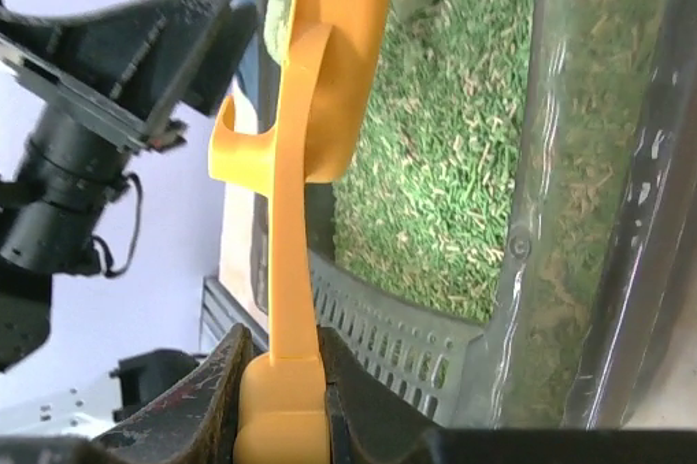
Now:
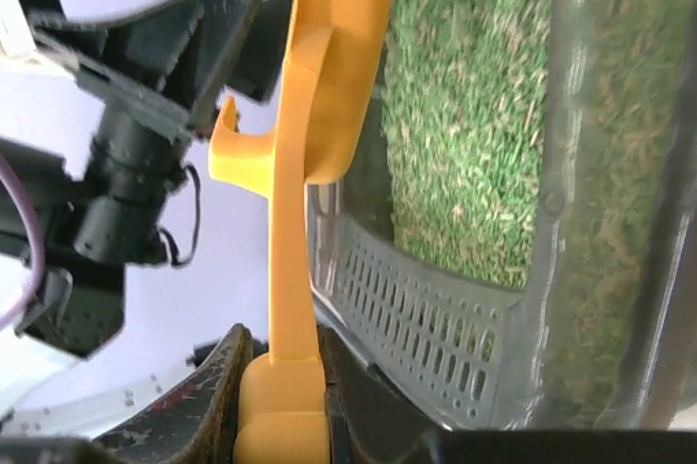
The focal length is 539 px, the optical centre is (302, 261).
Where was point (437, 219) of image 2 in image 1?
[381, 244]
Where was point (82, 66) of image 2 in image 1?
[28, 62]
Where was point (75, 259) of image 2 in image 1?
[1, 265]
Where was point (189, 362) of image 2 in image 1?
[113, 375]
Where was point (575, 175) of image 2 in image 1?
[541, 219]
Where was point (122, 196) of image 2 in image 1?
[59, 201]
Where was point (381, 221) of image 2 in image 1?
[323, 241]
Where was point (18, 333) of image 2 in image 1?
out of view
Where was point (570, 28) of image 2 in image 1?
[545, 83]
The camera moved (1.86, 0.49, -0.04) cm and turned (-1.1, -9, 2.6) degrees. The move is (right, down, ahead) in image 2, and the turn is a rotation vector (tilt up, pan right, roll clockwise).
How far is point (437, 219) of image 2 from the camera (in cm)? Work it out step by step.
Match in image 1: (381, 244)
Lens distortion: small
With the camera's turn undone = (381, 244) rotated by (1.1, 9, -2.6) degrees = (469, 227)
Shift in x = 469 - 437 = 32 px
Pixels from centre = 469 - 302 = 167 px
Depth = (focal length * move right - pixels from centre * move ahead) / shift = (539 * 1.86 - 167 * (-0.04)) / 32 = (1002.54 - (-6.68)) / 32 = 1009.22 / 32 = 31.5 cm
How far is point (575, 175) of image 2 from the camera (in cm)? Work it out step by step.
Match in image 1: (541, 219)
Lens distortion: small
With the camera's turn undone = (541, 219) rotated by (1.1, 9, -2.6) degrees = (649, 191)
Shift in x = 649 - 575 = 74 px
Pixels from centre = 649 - 302 = 347 px
Depth = (focal length * move right - pixels from centre * move ahead) / shift = (539 * 1.86 - 347 * (-0.04)) / 74 = (1002.54 - (-13.88)) / 74 = 1016.42 / 74 = 13.7 cm
